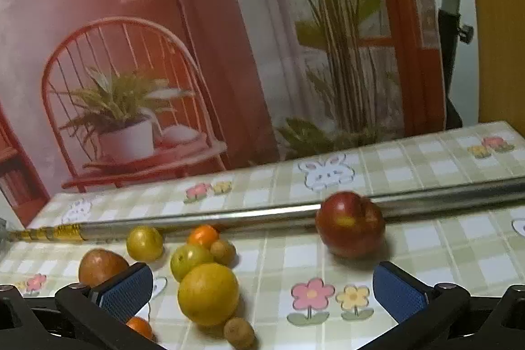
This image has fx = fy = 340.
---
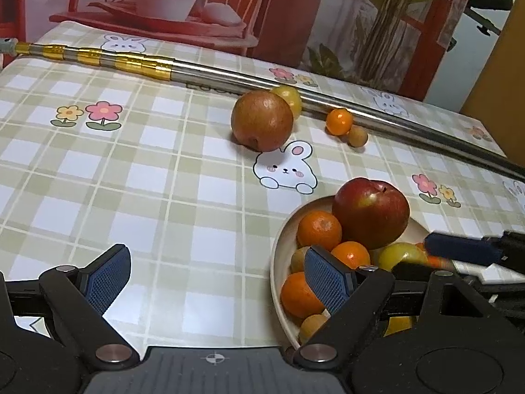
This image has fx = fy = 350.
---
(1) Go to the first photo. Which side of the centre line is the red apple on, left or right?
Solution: right
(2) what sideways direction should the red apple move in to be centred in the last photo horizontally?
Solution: left
